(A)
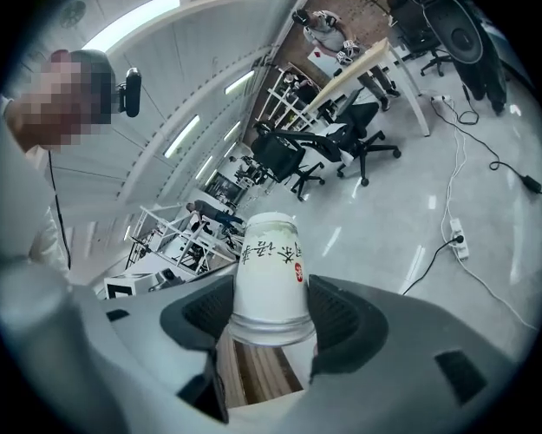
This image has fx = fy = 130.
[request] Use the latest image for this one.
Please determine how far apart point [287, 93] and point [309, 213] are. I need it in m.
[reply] Around 5.14 meters
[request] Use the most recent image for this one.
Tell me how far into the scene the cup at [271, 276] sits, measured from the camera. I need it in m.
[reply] Around 0.09 meters
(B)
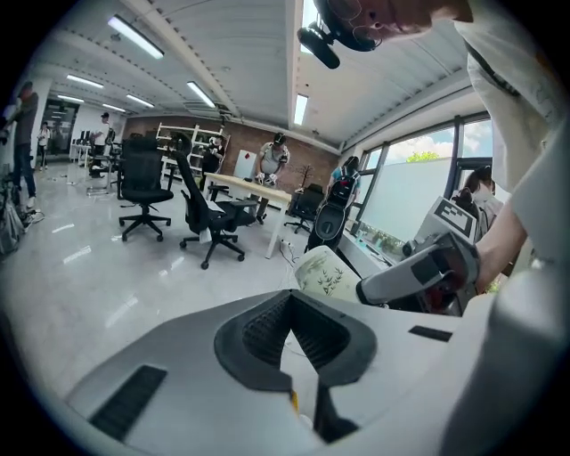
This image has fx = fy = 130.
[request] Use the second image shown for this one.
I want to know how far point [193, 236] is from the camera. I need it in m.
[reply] Around 1.49 meters
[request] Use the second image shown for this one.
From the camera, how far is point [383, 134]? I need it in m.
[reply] Around 2.12 meters
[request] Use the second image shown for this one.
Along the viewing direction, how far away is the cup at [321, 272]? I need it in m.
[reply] Around 0.13 meters
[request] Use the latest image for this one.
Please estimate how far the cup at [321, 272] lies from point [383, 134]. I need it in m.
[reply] Around 3.43 meters
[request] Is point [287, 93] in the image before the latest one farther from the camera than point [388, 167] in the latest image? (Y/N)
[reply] Y
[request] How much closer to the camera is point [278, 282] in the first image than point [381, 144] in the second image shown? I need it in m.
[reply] 2.49 meters
